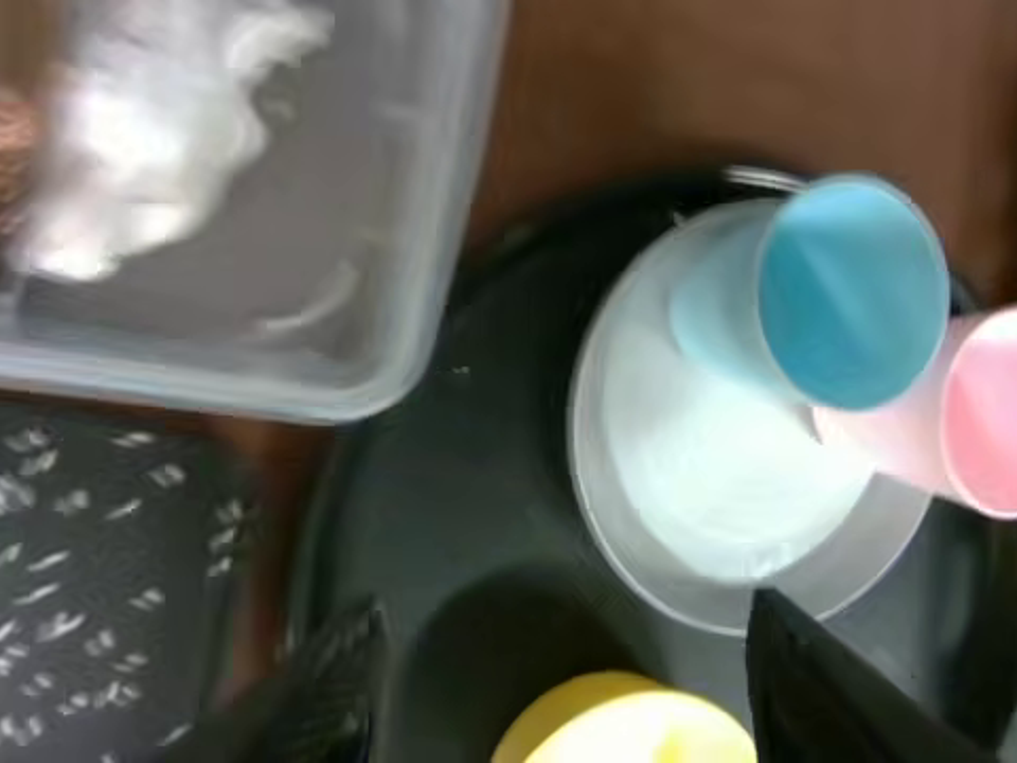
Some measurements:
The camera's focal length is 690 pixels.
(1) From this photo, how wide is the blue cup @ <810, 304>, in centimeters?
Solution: roughly 7.0 centimeters
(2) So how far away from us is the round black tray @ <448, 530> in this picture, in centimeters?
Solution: roughly 27.9 centimeters
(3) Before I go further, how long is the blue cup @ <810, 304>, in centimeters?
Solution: roughly 10.3 centimeters
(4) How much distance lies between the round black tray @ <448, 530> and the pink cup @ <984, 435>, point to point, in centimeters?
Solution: roughly 20.9 centimeters
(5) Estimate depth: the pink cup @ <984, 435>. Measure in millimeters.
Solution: roughly 254 millimeters
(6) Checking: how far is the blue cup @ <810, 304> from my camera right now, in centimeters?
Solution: roughly 25.4 centimeters
